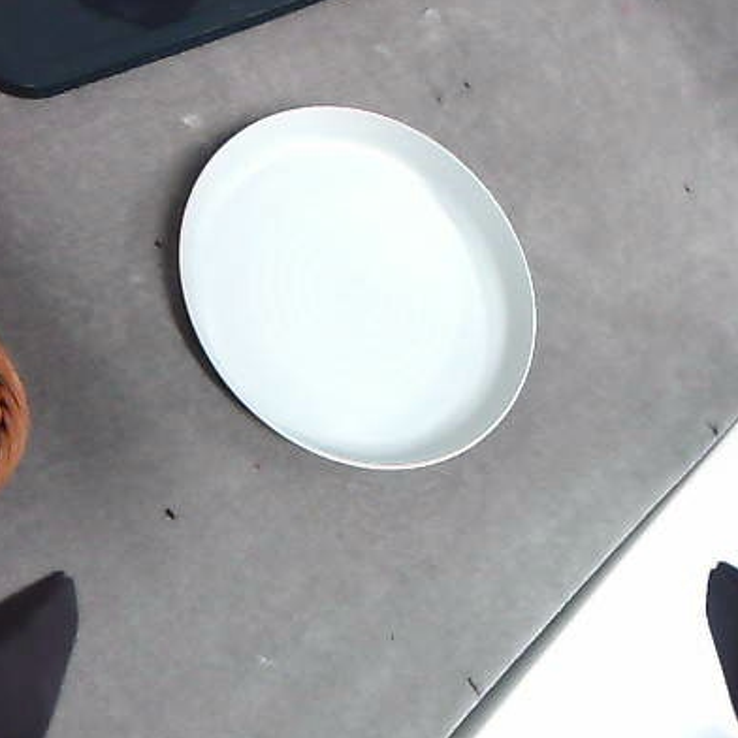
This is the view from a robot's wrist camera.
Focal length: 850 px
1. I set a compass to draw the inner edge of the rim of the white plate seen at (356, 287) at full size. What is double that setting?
17.3 cm
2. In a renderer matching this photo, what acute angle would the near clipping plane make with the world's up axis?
60°
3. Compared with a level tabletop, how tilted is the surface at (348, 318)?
0°
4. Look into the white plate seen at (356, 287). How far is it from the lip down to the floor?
1.1 cm
